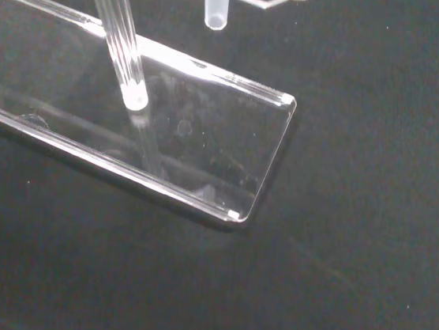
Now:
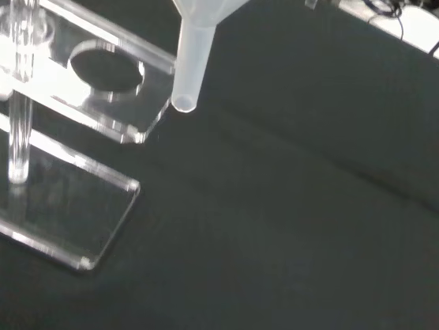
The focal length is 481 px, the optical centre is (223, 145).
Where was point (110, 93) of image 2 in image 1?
out of view
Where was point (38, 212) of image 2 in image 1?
[166, 148]
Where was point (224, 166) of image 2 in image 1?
[418, 60]
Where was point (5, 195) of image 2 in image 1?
[125, 127]
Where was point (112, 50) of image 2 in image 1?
out of view
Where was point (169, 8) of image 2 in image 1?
out of view
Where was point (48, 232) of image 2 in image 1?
[182, 173]
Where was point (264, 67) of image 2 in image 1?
out of view
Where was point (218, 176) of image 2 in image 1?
[410, 76]
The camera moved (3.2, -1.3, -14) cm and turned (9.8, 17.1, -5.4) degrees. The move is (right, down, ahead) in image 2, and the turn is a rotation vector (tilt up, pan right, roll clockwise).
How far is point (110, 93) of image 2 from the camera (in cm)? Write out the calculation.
In image 1: out of view, so can't triangulate
Depth: about 29.5 cm
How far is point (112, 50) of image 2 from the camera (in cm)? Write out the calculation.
In image 1: out of view, so can't triangulate
Depth: about 32.3 cm
